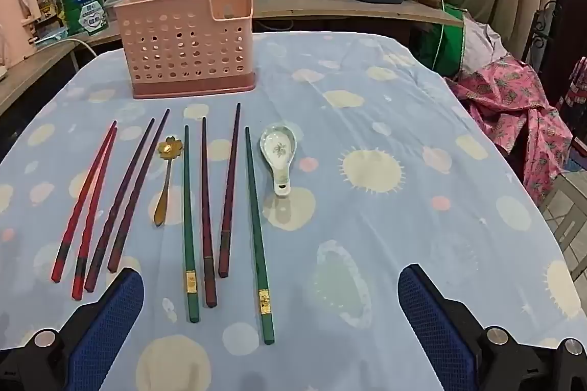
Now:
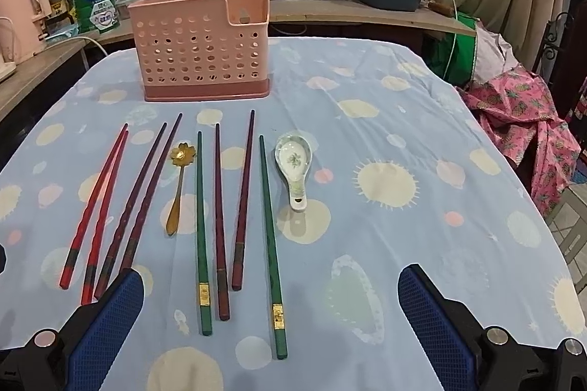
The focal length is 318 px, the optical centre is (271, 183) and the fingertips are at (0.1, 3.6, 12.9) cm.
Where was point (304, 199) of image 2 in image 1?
[288, 186]
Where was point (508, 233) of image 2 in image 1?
[498, 216]
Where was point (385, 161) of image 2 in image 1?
[371, 148]
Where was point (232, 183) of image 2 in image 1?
[218, 174]
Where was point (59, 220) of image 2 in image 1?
[50, 216]
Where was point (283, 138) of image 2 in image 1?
[268, 128]
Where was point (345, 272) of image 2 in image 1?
[331, 257]
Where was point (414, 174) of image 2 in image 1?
[400, 160]
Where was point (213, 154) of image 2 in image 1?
[199, 147]
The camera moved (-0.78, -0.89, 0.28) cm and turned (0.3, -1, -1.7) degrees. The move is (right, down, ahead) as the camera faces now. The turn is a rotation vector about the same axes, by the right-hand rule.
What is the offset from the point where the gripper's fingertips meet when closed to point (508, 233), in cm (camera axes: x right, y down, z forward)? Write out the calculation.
In image 1: (498, 216)
Lens distortion: too large to triangulate
Estimated depth ~ 24.4 cm
Right of the camera ~ 23.1 cm
Down from the camera ~ 4.9 cm
Offset = (right, down, depth) - fingertips = (23.1, 4.9, 24.4) - (0.1, 3.6, 12.9) = (23.0, 1.3, 11.5) cm
Would closing now pinch that exact spot? no
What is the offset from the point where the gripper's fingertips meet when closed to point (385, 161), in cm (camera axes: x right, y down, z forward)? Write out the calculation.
In image 1: (371, 148)
Lens distortion: small
Without the rotation = (371, 148) rotated by (-0.3, 1, 1.7) degrees = (378, 153)
Shift in y = 153 - 161 = -8 px, too small to triangulate
Estimated depth ~ 32.1 cm
Right of the camera ~ 12.1 cm
Down from the camera ~ -2.3 cm
Offset = (right, down, depth) - fingertips = (12.1, -2.3, 32.1) - (0.1, 3.6, 12.9) = (12.0, -5.9, 19.2) cm
Would closing now pinch that exact spot? no
